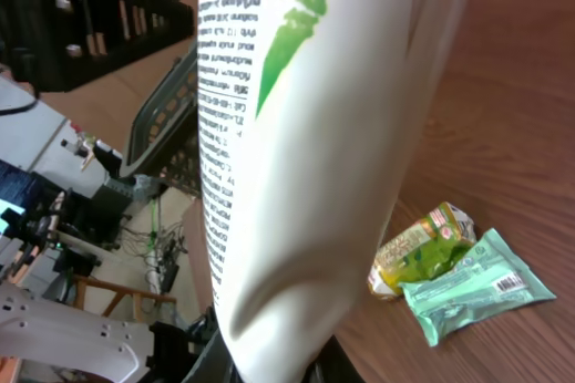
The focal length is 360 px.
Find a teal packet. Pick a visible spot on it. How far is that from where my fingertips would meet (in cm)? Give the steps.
Where the fingertips would meet: pixel (272, 329), depth ~ 9.5 cm
Teal packet: pixel (490, 286), depth ~ 35.9 cm
Ahead = object depth - fingertip depth = 35.9 - 9.5 = 26.4 cm
Right of the fingertips ~ 21.8 cm
Down from the fingertips ~ 5.4 cm
Straight-line distance = sqrt(ahead**2 + right**2 + down**2) = sqrt(26.4**2 + 21.8**2 + 5.4**2) = 34.7 cm
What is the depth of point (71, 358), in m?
0.409
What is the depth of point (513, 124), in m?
0.455
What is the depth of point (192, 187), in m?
0.601
